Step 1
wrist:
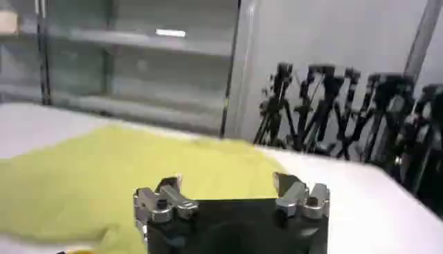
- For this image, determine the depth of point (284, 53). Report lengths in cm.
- 154.8cm
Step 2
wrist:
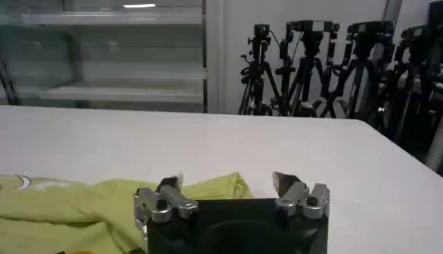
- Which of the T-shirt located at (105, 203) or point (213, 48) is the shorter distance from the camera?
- the T-shirt located at (105, 203)
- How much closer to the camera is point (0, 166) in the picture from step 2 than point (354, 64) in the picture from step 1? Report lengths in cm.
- 110.3cm
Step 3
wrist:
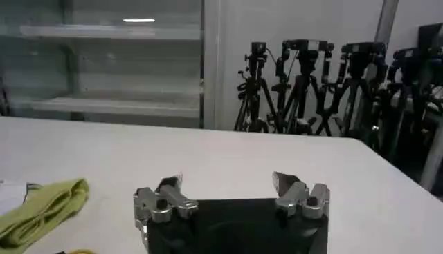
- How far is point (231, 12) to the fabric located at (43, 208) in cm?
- 150.0cm
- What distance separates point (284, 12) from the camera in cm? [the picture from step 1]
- 148.9cm
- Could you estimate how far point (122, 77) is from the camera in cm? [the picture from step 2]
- 148.5cm
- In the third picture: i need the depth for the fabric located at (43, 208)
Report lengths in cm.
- 28.9cm
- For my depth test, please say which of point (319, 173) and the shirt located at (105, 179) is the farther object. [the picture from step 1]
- point (319, 173)
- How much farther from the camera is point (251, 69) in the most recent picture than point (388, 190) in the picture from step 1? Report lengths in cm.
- 80.8cm
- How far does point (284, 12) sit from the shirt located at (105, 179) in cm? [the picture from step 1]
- 154.0cm
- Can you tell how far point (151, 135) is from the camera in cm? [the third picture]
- 60.6cm
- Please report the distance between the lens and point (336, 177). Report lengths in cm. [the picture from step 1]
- 41.3cm
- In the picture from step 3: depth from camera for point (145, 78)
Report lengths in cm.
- 144.9cm
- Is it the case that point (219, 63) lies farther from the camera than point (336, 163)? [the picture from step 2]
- yes
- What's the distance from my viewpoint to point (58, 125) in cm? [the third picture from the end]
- 52.9cm
